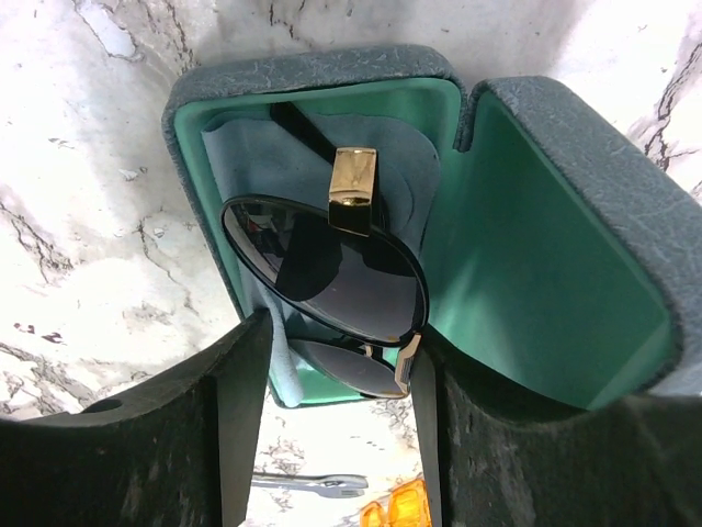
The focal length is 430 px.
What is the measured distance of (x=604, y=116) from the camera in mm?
117

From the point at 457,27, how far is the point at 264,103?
0.157 feet

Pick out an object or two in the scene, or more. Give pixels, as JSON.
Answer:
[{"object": "thin dark wire-frame sunglasses", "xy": [330, 276]}, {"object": "open blue-grey oblong case", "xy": [570, 286]}]

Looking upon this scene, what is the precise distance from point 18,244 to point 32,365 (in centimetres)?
9.6

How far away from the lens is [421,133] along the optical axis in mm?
106

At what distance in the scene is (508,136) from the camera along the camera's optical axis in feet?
0.271

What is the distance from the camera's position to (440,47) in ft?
0.334

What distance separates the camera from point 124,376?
0.222 metres

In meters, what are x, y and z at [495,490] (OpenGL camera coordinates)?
(0.020, -0.031, -0.060)

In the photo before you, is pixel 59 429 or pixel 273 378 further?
pixel 273 378

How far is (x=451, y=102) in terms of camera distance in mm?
94

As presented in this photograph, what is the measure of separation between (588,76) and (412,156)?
0.049 m

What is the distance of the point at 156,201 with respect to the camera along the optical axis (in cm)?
13.4

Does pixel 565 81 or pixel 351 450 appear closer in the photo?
pixel 565 81

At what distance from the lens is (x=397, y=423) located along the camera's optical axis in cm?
28.6

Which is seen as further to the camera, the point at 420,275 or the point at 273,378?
the point at 273,378

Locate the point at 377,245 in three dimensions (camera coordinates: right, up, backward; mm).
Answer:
(6, 5, -109)

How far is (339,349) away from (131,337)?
102 mm
